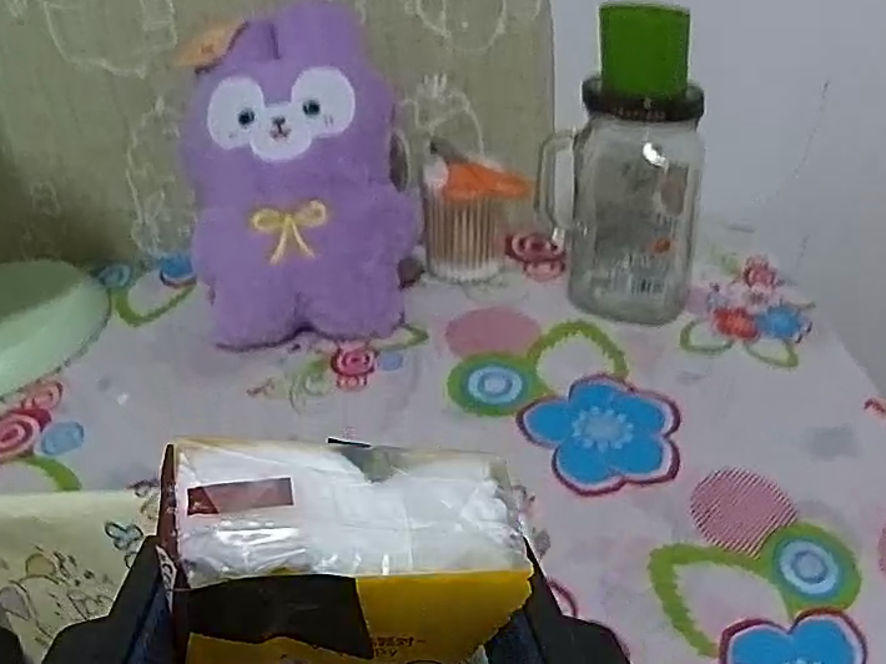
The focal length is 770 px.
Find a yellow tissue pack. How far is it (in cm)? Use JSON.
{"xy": [337, 579], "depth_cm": 9.0}
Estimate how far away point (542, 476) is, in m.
0.349
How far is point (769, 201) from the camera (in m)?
0.536
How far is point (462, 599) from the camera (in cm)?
9.4
